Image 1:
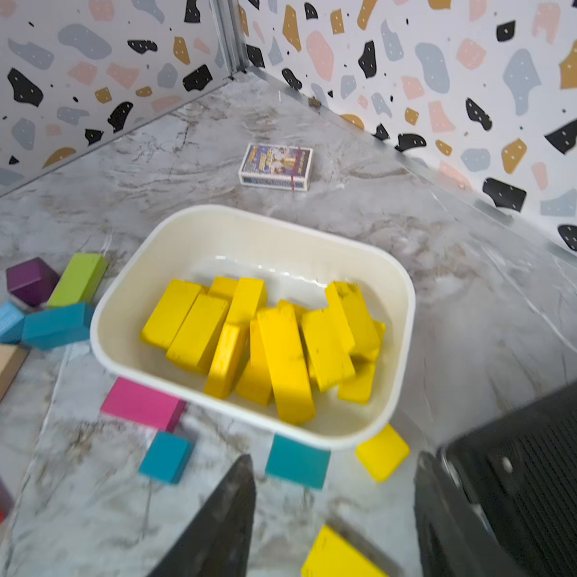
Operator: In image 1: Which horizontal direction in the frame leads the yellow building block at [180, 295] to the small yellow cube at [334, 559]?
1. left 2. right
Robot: 2
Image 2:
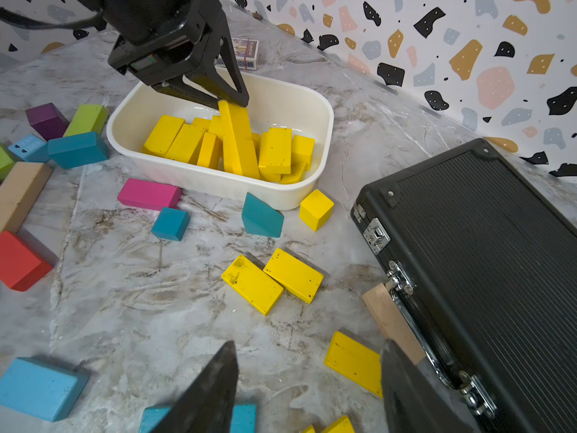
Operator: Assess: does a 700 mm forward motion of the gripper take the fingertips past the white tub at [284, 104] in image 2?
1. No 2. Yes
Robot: 2
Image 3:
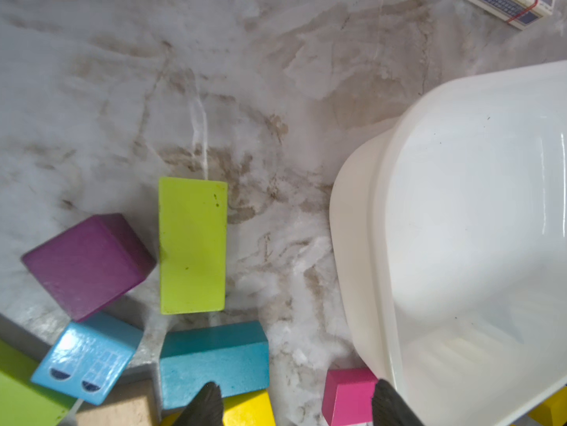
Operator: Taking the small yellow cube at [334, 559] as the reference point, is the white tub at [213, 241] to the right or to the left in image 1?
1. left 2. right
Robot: 1
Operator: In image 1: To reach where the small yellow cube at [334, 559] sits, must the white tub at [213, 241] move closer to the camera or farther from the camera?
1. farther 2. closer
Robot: 2
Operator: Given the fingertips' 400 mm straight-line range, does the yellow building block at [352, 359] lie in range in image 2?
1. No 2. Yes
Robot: 2
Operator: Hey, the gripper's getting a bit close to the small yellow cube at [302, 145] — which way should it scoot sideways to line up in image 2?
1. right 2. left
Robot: 2
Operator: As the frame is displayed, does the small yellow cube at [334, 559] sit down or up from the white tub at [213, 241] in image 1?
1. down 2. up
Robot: 1
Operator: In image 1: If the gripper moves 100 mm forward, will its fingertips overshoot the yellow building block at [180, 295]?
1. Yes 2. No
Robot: 2
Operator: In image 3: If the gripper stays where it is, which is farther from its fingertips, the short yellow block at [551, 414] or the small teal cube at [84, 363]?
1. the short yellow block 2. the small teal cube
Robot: 1
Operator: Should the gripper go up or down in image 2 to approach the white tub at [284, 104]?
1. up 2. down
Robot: 1
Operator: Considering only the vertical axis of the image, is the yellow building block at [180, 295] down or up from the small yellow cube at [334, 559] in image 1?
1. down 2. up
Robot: 2
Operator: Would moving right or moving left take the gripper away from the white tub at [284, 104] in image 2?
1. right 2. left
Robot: 1
